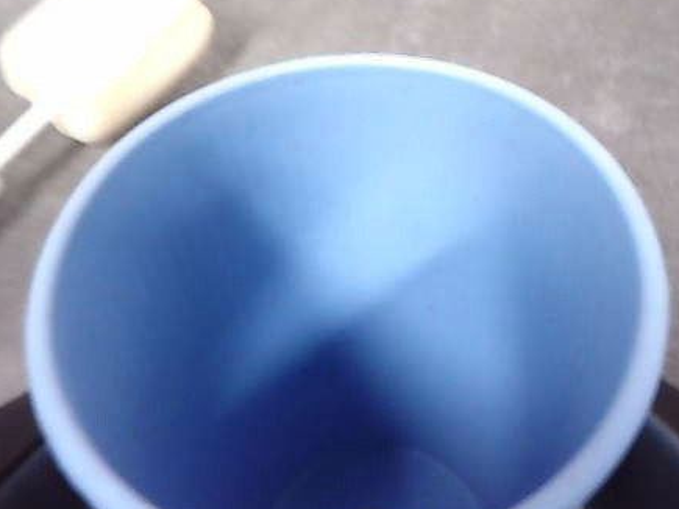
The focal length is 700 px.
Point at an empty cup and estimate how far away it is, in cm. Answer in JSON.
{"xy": [347, 294], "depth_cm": 14.4}
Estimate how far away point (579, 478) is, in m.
0.070
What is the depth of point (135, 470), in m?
0.095
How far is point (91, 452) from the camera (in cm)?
7.6
